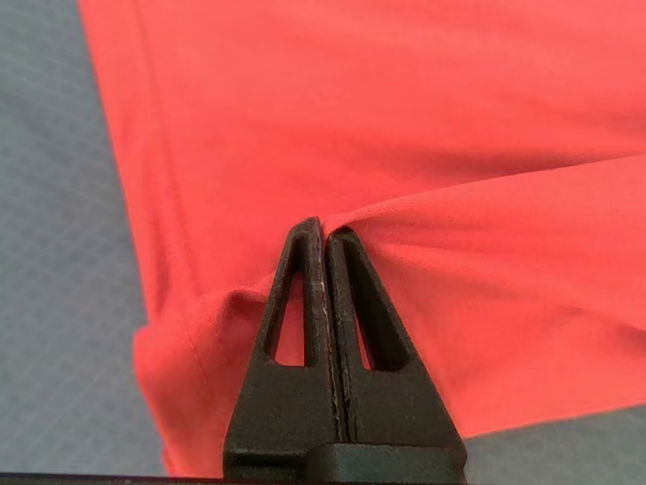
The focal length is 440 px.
(1) Pixel (x=623, y=391) is how far from the red cloth located at (x=457, y=283)? Tell me briefly.
Solution: Somewhere around 2.7 in.
(2) Pixel (x=245, y=188) is how far from pixel (x=560, y=47)? Tell me briefly.
Solution: Somewhere around 5.0 in.
(3) Pixel (x=406, y=118) is how far from pixel (x=385, y=201)? Tell me briefly.
Solution: Somewhere around 1.4 in.
